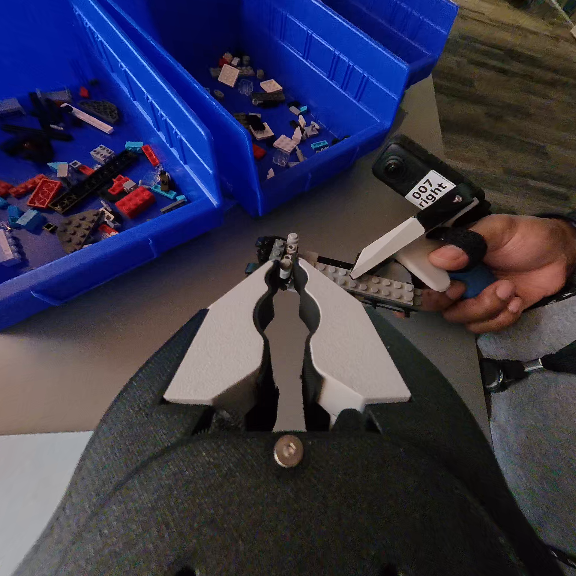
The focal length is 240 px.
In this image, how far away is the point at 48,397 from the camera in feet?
0.576

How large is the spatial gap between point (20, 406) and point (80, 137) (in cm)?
27.1

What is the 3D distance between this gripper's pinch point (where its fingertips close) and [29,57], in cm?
37.8

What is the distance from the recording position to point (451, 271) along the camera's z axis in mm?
182

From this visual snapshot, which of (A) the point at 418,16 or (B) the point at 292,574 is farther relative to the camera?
(A) the point at 418,16

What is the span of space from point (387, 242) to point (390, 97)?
210mm

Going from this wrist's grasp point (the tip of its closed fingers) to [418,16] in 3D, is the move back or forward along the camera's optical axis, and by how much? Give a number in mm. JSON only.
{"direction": "forward", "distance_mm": 215}

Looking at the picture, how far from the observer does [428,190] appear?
0.823 feet

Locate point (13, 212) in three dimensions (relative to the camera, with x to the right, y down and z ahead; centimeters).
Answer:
(-24.5, -6.8, 21.6)

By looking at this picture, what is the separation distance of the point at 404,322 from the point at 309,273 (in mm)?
176

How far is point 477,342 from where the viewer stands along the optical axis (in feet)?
0.839

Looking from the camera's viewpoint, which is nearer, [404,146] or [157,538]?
[157,538]

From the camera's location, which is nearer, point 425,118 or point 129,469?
point 129,469

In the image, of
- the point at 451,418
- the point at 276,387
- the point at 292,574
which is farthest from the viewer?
the point at 276,387

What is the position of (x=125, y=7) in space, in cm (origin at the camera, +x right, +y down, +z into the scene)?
(-18.1, -31.3, 26.9)

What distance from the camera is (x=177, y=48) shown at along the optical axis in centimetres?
32.4

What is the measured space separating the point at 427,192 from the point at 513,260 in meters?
0.104

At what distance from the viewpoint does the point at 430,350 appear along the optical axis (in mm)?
241

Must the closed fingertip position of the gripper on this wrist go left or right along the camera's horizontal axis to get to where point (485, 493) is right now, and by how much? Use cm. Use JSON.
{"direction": "right", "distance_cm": 3.9}

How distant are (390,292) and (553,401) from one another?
0.524ft

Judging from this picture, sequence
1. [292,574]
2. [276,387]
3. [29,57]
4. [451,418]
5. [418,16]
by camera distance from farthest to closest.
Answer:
1. [418,16]
2. [29,57]
3. [276,387]
4. [451,418]
5. [292,574]

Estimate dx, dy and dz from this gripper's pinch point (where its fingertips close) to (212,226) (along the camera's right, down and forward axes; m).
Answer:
(-0.070, -0.040, 0.069)

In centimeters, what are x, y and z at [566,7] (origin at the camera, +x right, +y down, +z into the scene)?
(384.3, -387.2, 333.7)

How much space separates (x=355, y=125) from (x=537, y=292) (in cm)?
27.1

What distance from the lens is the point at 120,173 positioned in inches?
10.04

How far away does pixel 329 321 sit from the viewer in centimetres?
8.9

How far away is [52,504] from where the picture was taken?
0.153 m
